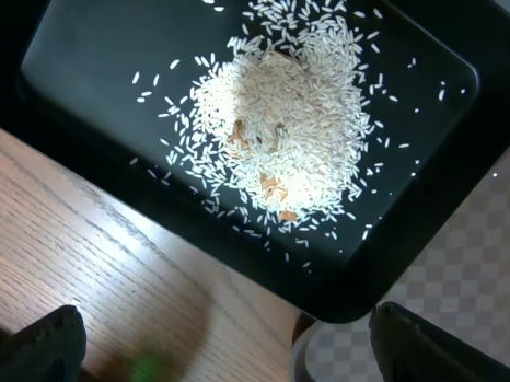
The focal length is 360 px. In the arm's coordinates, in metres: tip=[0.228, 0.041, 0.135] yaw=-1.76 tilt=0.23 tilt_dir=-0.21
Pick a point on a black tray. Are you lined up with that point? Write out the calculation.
Black tray: pixel (48, 60)
Spot straight below the gripper: (222, 200)
Gap right in the picture ≈ -0.107 m
Gap up in the picture ≈ 0.087 m
Picture right, in the arm's axes = (cos(yaw), sin(yaw)) = (cos(-1.76), sin(-1.76)) = (-0.188, -0.982)
Picture up, in the arm's axes = (-sin(yaw), cos(yaw)) = (0.982, -0.188)
Move = gap right · picture right + gap up · picture up = -0.107 · (-0.188, -0.982) + 0.087 · (0.982, -0.188) = (0.106, 0.089) m
Goal = tip + move = (0.228, 0.041) + (0.106, 0.089) = (0.334, 0.130) m
Length of the move = √(0.106² + 0.089²) = 0.138 m
Lined up (within 0.02 m)? 0.138 ≥ 0.02, so no
